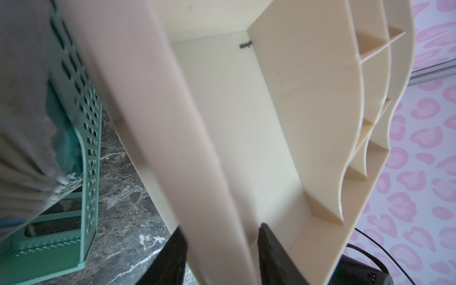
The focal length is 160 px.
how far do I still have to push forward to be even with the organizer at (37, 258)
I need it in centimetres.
4 centimetres.
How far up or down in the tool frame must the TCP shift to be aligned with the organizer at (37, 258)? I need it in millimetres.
96 millimetres down.
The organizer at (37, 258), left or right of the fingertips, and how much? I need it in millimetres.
202 millimetres to the left.
